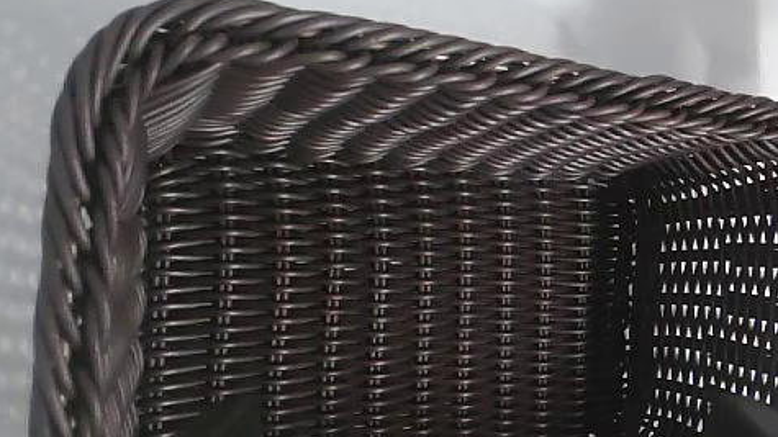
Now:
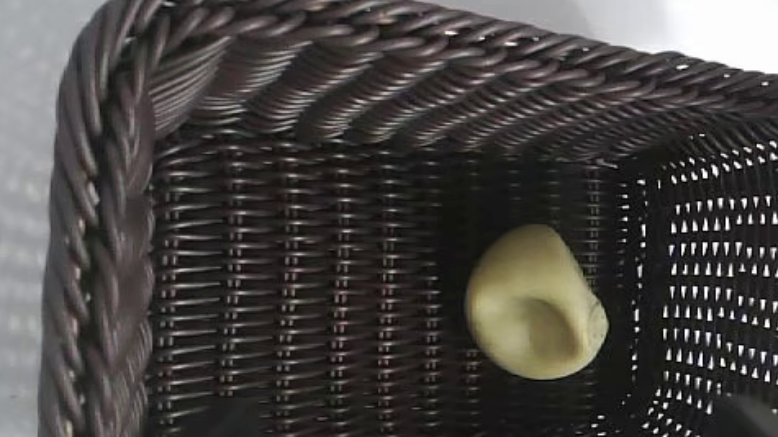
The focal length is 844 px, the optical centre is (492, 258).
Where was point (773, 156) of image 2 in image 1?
[761, 176]
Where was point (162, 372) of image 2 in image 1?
[153, 393]
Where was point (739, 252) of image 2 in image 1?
[728, 271]
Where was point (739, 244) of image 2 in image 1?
[728, 263]
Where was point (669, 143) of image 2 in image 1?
[658, 163]
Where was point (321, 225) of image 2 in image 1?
[313, 245]
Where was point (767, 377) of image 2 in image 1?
[756, 395]
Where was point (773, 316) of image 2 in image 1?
[762, 335]
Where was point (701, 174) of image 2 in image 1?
[691, 194]
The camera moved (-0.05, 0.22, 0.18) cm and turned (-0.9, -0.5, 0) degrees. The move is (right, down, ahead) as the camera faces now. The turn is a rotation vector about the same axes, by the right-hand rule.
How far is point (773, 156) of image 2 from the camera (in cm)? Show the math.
In image 1: (761, 176)
Lens distortion: small
Corrected for the turn = (761, 176) rotated by (0.9, 0.5, 0) degrees = (770, 162)
Parallax in y = 162 - 156 = 6 px, too small to triangulate
Depth by eye ≈ 32.4 cm
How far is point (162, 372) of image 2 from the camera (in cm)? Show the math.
In image 1: (153, 393)
Lens distortion: small
Corrected for the turn = (153, 393) rotated by (0.9, 0.5, 0) degrees = (162, 379)
Parallax in y = 379 - 372 = 7 px, too small to triangulate
Depth by eye ≈ 27.4 cm
